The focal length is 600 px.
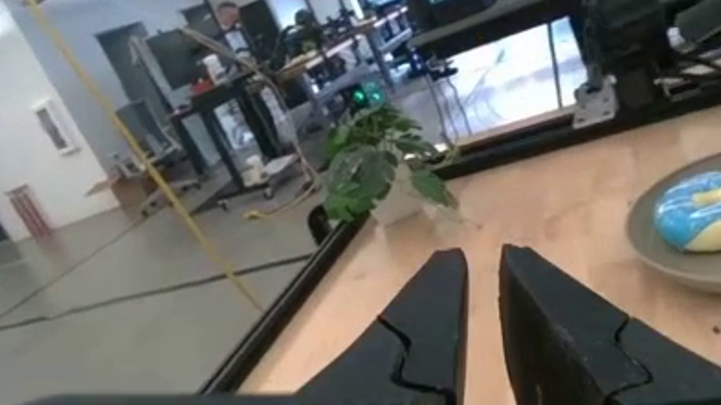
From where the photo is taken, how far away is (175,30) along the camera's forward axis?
4271 millimetres

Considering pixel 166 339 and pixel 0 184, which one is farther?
pixel 0 184

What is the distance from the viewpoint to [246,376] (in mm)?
541

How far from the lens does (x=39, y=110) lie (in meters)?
4.560

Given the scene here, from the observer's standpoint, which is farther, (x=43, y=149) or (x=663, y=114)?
(x=43, y=149)

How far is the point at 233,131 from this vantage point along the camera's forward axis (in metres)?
4.013

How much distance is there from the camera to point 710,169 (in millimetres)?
470

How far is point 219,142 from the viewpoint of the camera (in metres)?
4.013

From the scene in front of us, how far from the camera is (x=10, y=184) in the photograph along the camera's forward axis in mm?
4601

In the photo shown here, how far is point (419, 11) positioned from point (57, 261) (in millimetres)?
3875

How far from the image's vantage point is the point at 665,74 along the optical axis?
2.134 feet

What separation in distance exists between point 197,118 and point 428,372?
4180mm

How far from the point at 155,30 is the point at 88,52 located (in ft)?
1.544

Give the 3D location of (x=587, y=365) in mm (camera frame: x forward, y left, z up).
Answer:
(62, -24, -17)

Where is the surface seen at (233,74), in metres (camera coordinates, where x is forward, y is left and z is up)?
(4.020, 0.835, 0.863)

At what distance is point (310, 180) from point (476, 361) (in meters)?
3.356

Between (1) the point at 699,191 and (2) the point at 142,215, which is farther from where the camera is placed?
(2) the point at 142,215
